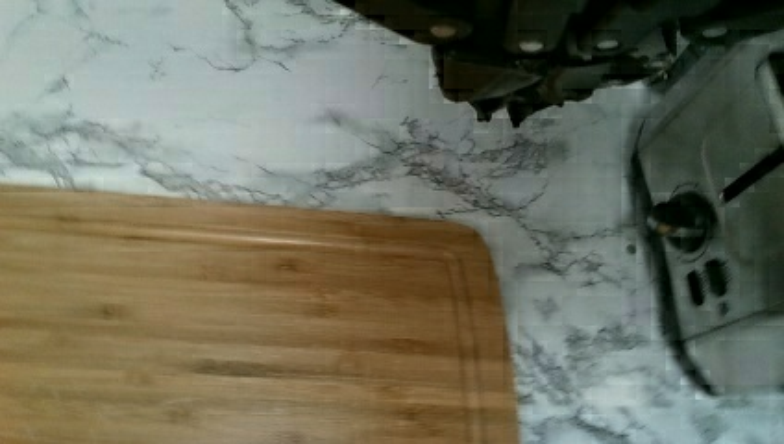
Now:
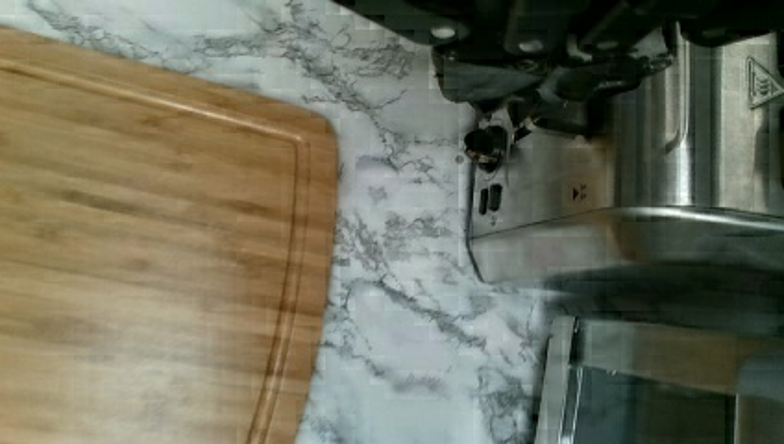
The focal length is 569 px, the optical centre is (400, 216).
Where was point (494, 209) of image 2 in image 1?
[720, 294]
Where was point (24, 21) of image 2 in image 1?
[139, 187]
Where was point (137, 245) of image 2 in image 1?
[286, 414]
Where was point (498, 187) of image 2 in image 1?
[716, 265]
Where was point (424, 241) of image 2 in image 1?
[617, 356]
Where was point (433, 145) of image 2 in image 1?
[596, 238]
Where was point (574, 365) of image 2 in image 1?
out of view
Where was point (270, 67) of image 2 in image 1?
[398, 188]
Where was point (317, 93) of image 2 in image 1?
[452, 205]
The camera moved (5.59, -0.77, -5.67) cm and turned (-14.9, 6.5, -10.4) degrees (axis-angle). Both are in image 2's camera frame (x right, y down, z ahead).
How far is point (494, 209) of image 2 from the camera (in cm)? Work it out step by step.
Same point in image 1: (720, 294)
Lens distortion: small
Corrected for the turn = (720, 294) rotated by (14.9, -6.5, 10.4) degrees = (632, 193)
Parallax in x = 632 − 494 = 138 px
Pixels from centre = 632 − 400 = 232 px
Depth = (focal length × move right − pixels from centre × move ahead) / parallax = (569 × 5.59 − 232 × (-5.67)) / 138 = (3180.71 − (-1315.44)) / 138 = 4496.15 / 138 = 32.6 cm
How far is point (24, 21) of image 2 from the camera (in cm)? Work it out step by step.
Same point in image 1: (139, 187)
Lens distortion: small
Corrected for the turn = (139, 187) rotated by (14.9, -6.5, 10.4) degrees = (62, -34)
Parallax in y = -34 − 21 = -55 px
Pixels from centre = -34 − 216 = -250 px
Depth = (focal length × move down − pixels from centre × move ahead) / parallax = (569 × (-0.77) − (-250) × (-5.67)) / (-55) = (-438.13 − 1417.5) / (-55) = -1855.63 / (-55) = 33.7 cm
